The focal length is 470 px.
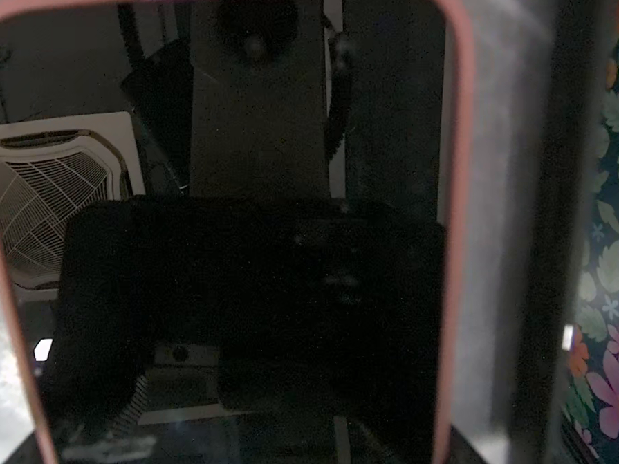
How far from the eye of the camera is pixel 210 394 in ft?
0.258

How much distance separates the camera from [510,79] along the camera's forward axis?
8.1cm

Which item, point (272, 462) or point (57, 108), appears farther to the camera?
point (272, 462)

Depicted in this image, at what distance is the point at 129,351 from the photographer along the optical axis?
7.5 cm

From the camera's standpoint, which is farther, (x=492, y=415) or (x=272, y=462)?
(x=492, y=415)

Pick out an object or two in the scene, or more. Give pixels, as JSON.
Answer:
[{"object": "dark glossy screen", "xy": [227, 144]}]

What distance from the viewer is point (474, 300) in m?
0.096

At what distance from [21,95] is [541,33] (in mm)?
81

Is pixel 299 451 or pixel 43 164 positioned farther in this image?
pixel 299 451

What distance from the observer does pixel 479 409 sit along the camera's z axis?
0.349 ft

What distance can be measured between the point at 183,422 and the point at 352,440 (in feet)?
0.094

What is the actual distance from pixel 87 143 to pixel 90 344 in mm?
32

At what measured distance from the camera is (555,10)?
3.06 inches

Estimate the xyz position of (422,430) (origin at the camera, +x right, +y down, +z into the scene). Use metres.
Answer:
(0.018, 0.031, 0.086)

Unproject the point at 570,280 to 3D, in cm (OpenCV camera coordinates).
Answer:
(4.1, 0.7, 8.4)

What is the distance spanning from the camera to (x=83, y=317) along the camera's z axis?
7.2 centimetres

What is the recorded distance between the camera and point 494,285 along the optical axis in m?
0.095
